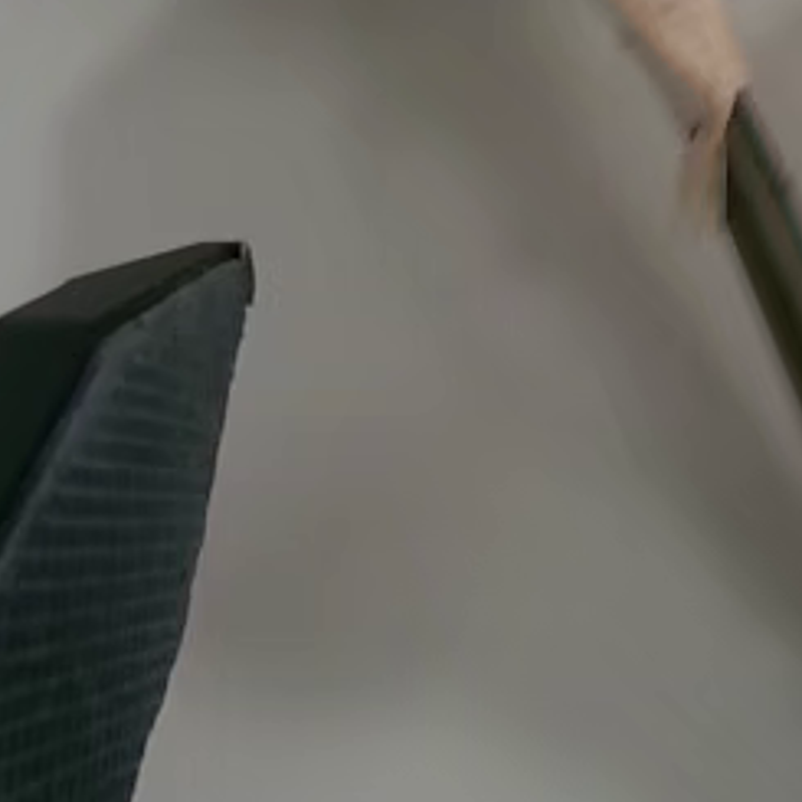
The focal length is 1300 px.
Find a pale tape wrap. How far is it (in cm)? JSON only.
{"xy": [682, 44], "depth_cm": 15.2}
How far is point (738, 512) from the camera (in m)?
0.161
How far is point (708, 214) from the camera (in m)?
0.163
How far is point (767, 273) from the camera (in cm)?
15.5
